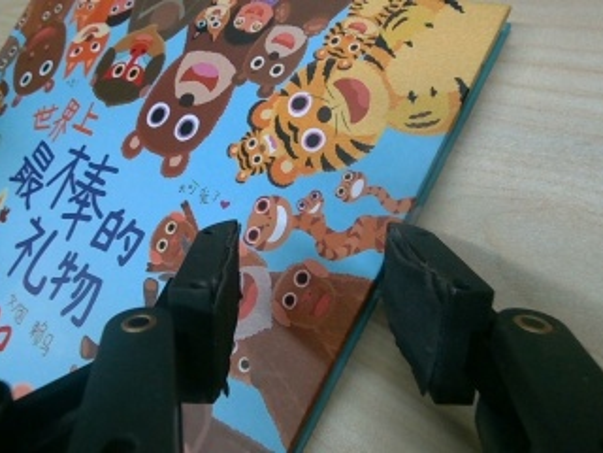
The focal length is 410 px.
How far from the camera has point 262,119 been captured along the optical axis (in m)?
0.143

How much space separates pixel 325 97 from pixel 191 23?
0.264ft

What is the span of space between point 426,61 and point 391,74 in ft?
0.036

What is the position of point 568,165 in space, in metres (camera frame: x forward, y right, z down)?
(0.116, 0.073, -0.017)

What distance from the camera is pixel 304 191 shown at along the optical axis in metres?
0.129

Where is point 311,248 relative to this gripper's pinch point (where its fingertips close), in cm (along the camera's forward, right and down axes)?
(1.0, 0.1, 0.0)

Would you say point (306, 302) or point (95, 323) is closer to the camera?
point (306, 302)

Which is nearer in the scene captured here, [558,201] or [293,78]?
[558,201]

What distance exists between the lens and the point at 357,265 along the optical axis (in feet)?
0.380

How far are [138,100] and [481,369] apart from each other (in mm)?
162

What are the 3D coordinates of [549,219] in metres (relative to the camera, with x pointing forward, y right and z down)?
(0.114, 0.066, -0.002)

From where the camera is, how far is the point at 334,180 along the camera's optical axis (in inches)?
4.97

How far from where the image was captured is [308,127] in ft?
0.444

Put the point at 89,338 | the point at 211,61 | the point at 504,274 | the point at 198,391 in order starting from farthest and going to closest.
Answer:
the point at 211,61
the point at 89,338
the point at 504,274
the point at 198,391

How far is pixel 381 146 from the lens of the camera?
124mm

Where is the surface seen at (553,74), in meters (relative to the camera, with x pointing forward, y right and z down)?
(0.125, 0.074, -0.045)

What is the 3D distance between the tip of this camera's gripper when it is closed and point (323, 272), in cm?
1.0

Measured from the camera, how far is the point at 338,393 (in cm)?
11.9

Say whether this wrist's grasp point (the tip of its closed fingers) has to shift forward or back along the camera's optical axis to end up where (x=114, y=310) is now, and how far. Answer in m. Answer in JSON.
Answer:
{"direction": "forward", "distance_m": 0.029}

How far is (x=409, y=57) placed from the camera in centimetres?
13.0

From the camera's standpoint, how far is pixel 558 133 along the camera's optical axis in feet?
0.391

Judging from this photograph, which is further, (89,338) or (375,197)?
(89,338)

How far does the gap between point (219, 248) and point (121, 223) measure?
0.086 meters

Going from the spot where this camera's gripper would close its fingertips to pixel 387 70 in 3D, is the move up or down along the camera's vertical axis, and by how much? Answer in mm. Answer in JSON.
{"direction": "up", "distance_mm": 56}

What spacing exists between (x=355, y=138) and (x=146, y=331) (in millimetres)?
87

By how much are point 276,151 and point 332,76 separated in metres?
0.032

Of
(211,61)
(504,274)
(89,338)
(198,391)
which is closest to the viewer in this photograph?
(198,391)
